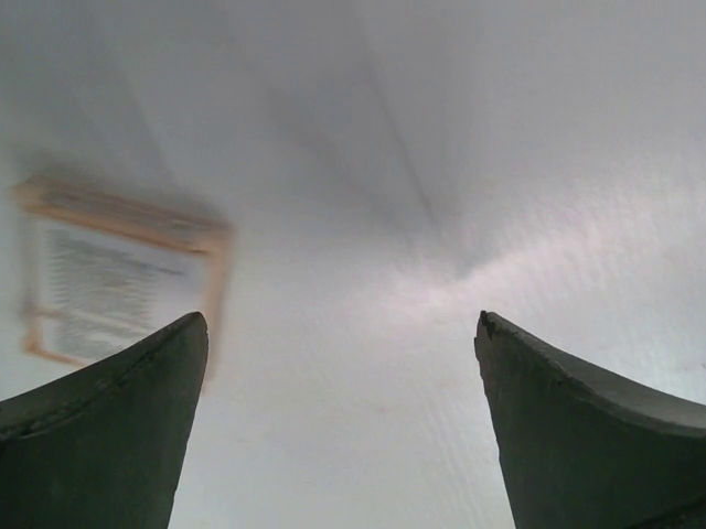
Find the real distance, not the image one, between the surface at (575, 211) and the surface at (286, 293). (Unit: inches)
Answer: 3.9in
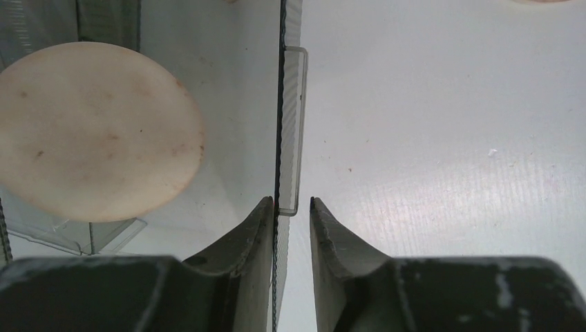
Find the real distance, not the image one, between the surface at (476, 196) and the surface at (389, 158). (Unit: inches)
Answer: 2.7in
